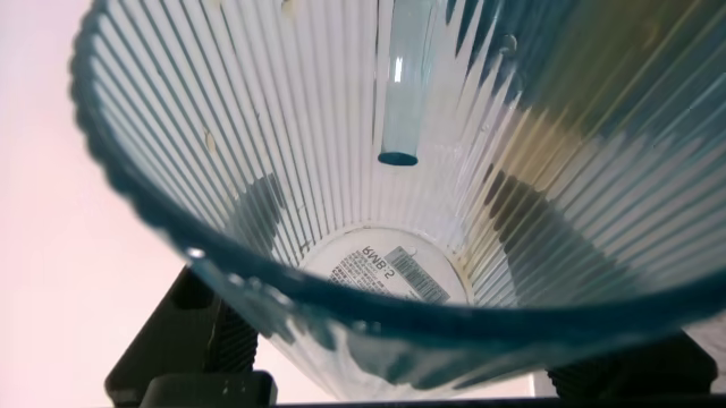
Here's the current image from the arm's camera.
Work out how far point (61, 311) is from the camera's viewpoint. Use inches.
10.9 inches
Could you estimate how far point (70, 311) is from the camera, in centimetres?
27.6 centimetres
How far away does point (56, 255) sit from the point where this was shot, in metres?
0.283 metres
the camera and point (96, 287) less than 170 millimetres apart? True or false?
False
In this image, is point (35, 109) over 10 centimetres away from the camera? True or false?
True
